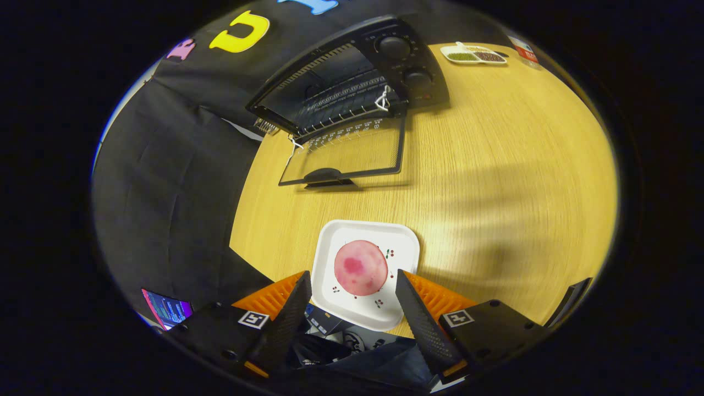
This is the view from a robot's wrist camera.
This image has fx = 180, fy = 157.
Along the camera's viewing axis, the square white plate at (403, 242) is 201 mm out.
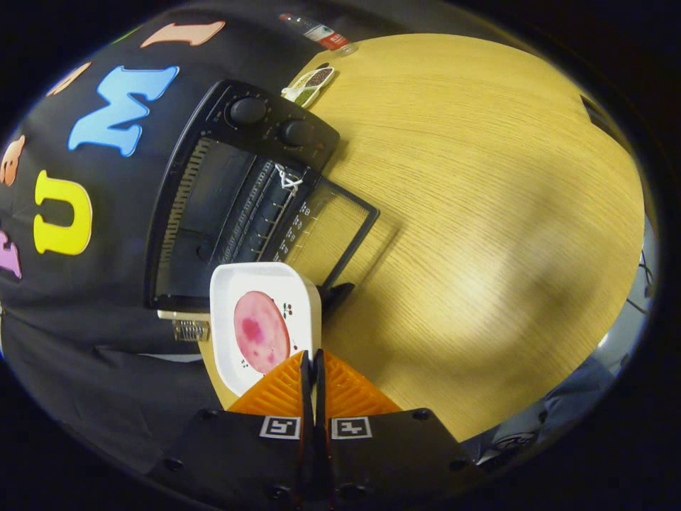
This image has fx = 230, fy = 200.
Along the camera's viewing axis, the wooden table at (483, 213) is 171 mm out.
